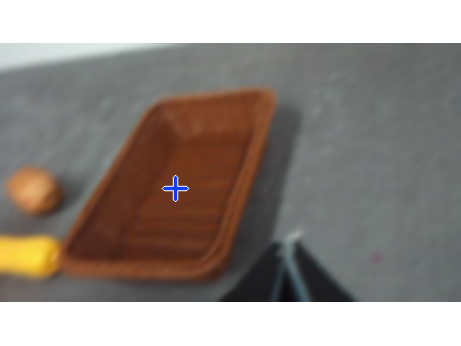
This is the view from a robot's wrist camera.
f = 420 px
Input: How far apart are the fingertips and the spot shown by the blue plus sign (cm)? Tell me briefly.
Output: It's 44.6 centimeters.
